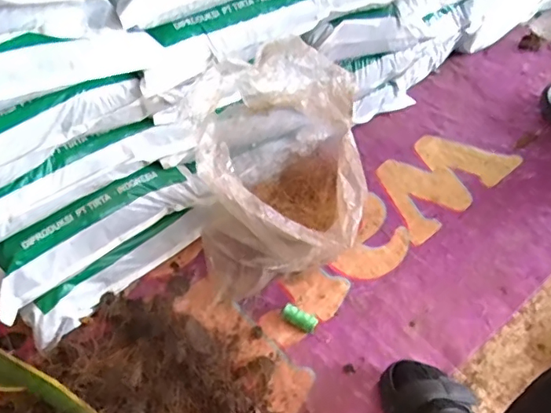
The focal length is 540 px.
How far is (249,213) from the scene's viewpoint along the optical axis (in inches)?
25.58

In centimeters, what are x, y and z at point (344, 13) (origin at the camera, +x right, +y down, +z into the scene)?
(11.3, -31.6, 88.5)

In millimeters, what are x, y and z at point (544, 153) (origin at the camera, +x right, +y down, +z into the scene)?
(523, -103, 1065)

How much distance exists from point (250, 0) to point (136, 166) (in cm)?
28.6

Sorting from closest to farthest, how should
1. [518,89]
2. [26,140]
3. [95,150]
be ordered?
[26,140] → [95,150] → [518,89]

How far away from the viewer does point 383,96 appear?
1.131 m

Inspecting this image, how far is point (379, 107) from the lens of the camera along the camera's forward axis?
1126 millimetres

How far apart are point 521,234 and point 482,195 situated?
3.92 inches

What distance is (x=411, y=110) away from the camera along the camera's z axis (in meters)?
1.154

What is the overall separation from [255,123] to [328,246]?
0.258 meters

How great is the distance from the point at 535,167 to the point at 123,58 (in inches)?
30.77

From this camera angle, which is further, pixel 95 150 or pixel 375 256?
pixel 375 256

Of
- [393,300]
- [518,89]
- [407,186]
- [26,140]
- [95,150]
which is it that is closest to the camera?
[26,140]

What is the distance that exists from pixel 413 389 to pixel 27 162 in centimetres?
56.1

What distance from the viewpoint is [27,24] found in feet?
1.915

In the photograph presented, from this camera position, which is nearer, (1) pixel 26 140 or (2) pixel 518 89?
(1) pixel 26 140

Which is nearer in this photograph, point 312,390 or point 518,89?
point 312,390

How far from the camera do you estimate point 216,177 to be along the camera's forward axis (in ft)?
2.128

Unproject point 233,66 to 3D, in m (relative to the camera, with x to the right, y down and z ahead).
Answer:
(-0.049, -0.165, 0.630)

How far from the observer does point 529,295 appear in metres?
0.866

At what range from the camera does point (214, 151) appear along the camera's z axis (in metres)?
0.659

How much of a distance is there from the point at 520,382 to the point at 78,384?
23.61 inches

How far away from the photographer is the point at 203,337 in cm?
75.4
